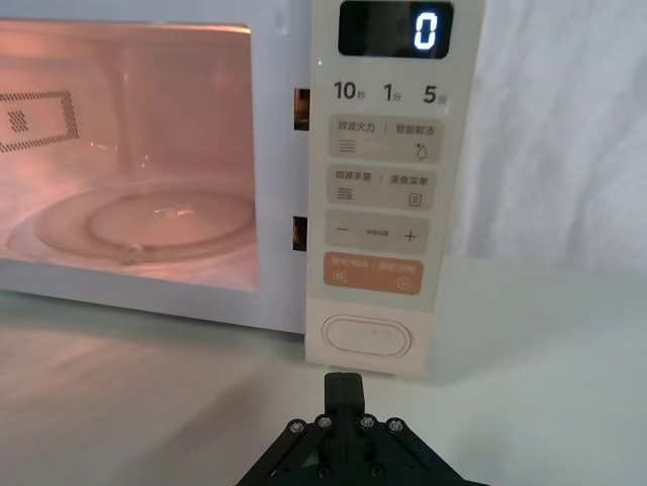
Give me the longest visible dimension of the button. About 2.3 inches.
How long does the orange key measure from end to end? Around 2.3 inches long.
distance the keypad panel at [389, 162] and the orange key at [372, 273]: I'd say 2.7 inches.
